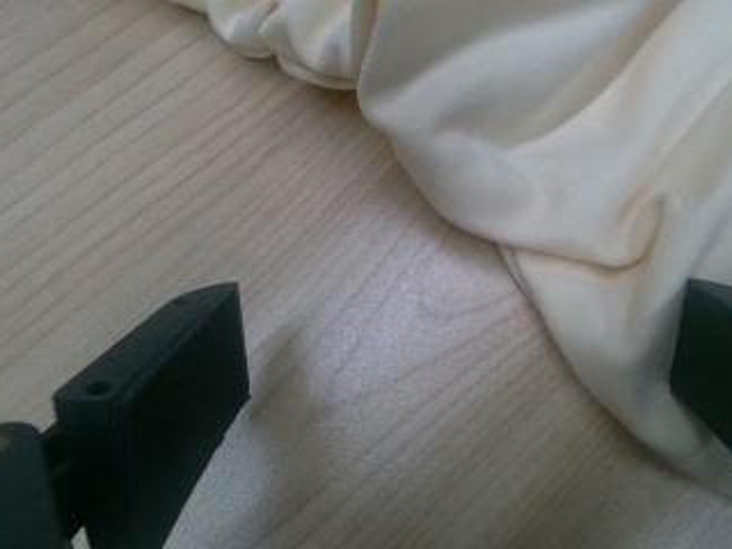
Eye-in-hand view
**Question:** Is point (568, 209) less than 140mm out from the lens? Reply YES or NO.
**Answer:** YES

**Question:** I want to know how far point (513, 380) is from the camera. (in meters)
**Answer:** 0.106m

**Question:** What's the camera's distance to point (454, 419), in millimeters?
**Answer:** 105mm

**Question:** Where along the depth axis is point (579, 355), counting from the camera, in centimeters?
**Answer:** 8.9cm

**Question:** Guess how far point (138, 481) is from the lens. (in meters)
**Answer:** 0.065m

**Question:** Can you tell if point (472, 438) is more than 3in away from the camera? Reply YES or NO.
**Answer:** YES

